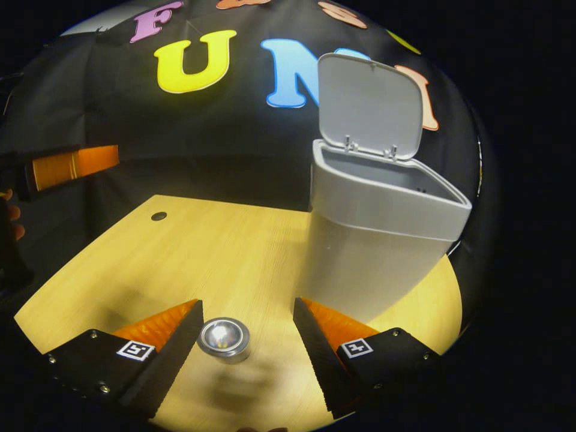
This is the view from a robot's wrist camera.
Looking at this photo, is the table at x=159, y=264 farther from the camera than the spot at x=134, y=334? yes
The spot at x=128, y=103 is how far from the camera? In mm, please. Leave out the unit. 388
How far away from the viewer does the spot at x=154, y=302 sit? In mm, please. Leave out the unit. 252
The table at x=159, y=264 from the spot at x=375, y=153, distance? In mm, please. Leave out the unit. 499
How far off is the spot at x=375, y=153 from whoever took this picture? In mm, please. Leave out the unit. 295
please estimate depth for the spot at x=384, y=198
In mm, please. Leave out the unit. 140
